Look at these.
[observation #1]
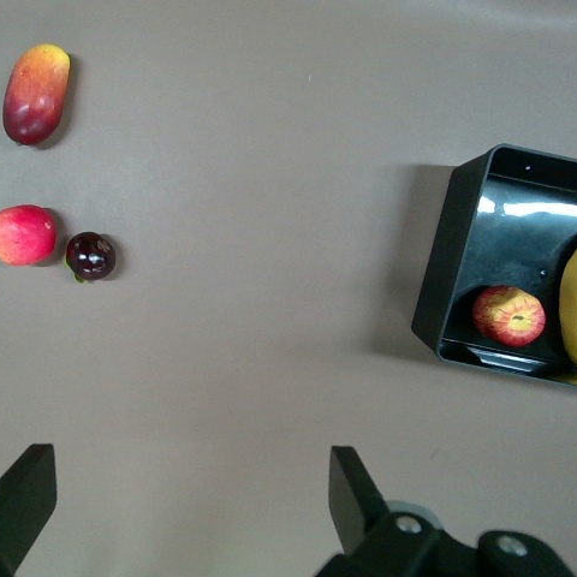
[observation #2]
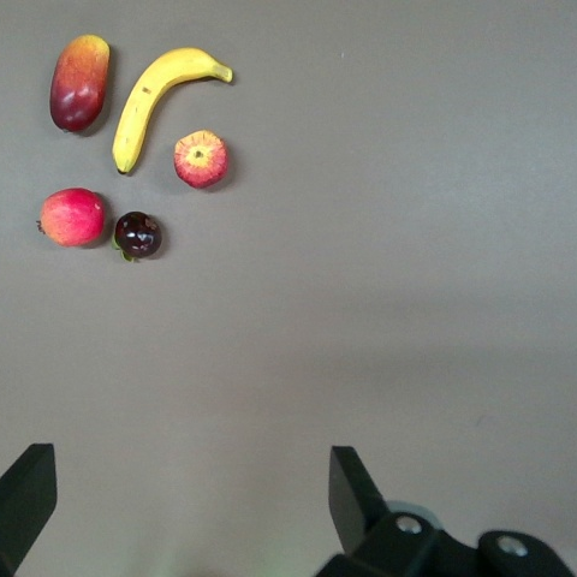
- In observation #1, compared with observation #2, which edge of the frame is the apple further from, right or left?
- left
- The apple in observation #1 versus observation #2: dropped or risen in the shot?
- dropped
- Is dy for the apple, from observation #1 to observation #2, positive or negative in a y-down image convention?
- negative
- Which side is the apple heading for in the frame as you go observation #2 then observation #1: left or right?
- right
